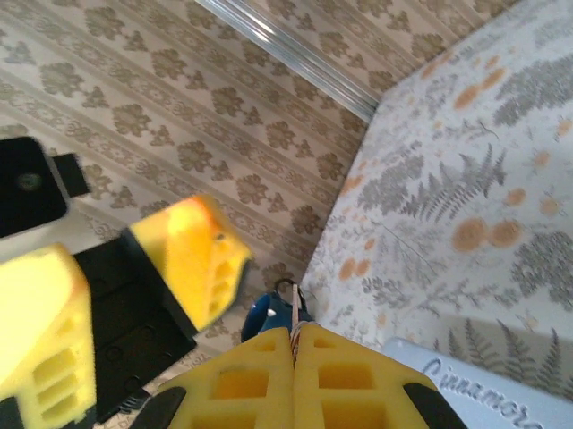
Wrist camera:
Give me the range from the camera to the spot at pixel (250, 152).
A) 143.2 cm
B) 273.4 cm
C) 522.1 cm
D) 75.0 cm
D
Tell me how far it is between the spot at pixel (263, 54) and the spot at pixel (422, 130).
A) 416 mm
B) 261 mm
A
